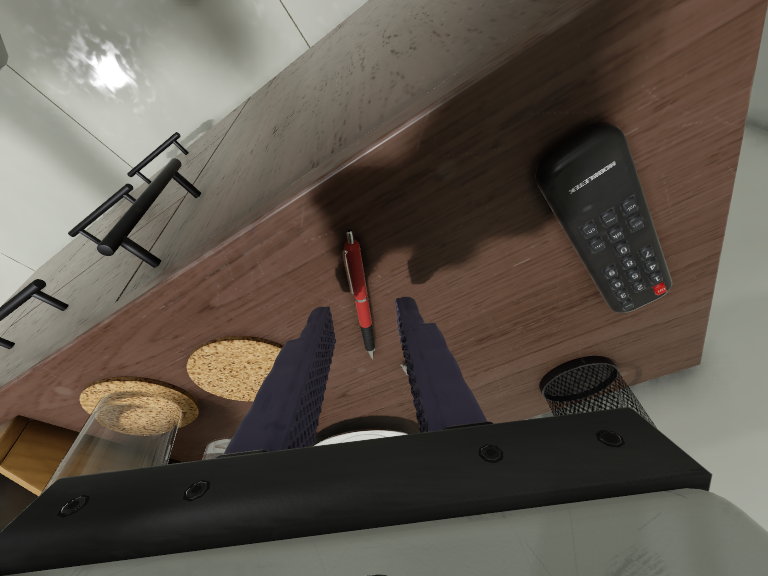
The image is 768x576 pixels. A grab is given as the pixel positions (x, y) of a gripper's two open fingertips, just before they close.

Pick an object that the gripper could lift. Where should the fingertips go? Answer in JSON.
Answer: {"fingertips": [[559, 260], [661, 202]]}

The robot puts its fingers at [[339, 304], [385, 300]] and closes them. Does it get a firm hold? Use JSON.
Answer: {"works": true}

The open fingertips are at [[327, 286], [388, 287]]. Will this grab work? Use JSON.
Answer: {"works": true}

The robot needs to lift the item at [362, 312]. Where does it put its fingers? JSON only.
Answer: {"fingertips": [[341, 305], [383, 300]]}

